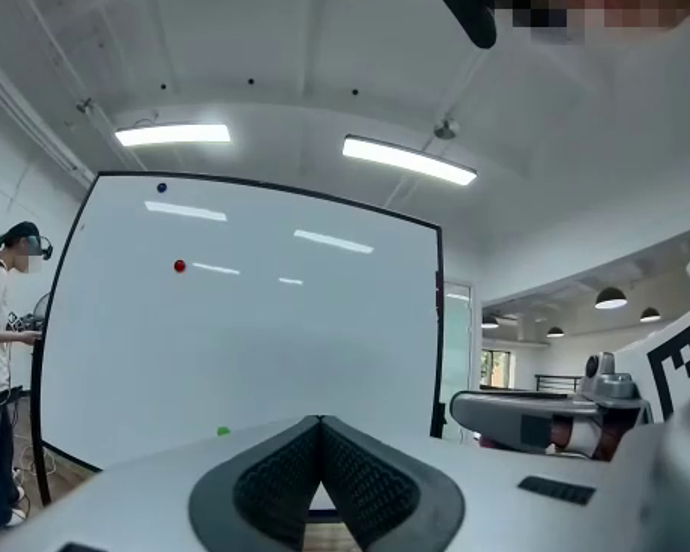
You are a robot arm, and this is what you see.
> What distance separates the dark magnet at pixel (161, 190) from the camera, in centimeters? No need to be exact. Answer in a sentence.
The picture puts the dark magnet at pixel (161, 190) at a depth of 53 cm.
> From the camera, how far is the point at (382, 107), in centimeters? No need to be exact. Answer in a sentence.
From the lens, the point at (382, 107) is about 216 cm away.
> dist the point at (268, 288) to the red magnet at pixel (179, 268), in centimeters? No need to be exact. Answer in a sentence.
The straight-line distance between the point at (268, 288) and the red magnet at pixel (179, 268) is 24 cm.
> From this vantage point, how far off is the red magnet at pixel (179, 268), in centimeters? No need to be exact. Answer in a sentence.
The red magnet at pixel (179, 268) is at a depth of 49 cm.
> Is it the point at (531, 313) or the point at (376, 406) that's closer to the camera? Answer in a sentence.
From the camera's viewpoint, the closer of the point at (531, 313) and the point at (376, 406) is the point at (376, 406).
